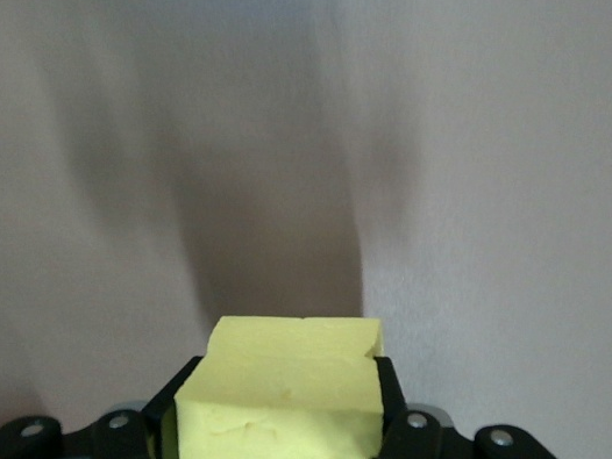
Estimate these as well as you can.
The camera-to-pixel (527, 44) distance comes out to 17 cm.
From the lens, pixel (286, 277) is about 20 cm away.
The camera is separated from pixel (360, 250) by 20 cm.
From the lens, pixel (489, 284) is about 20 cm away.
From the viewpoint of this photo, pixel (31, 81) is 18 cm away.
